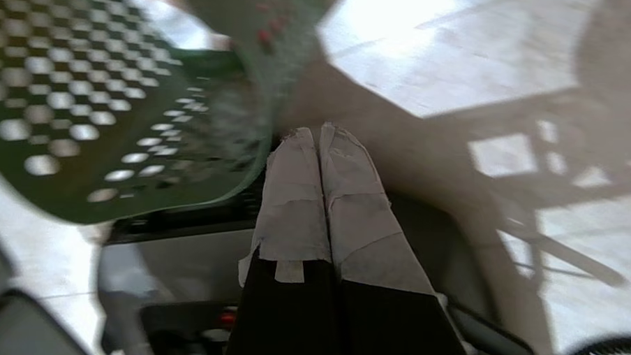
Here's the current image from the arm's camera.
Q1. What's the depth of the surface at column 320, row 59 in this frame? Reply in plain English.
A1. In camera coordinates, the surface at column 320, row 59 has a depth of 586mm.

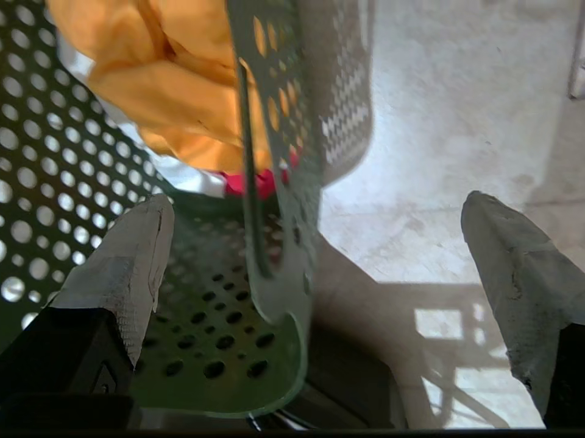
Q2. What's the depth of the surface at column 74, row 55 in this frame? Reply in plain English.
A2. In camera coordinates, the surface at column 74, row 55 has a depth of 369mm.

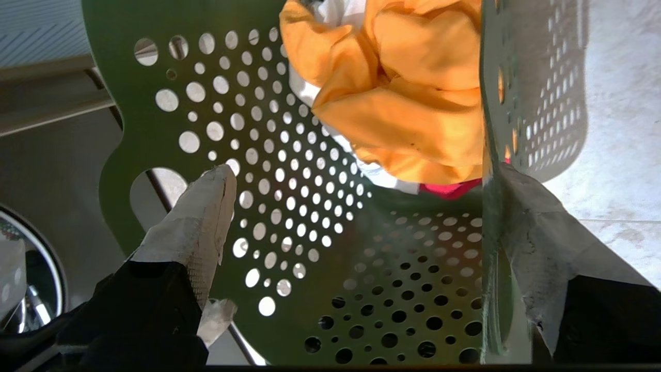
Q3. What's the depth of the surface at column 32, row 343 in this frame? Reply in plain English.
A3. In camera coordinates, the surface at column 32, row 343 has a depth of 218mm.

